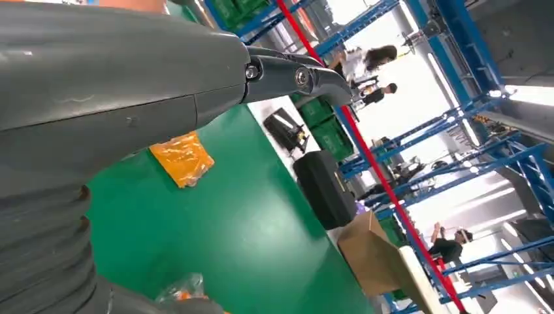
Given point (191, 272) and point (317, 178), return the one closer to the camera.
Point (191, 272).

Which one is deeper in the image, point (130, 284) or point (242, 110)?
Point (242, 110).

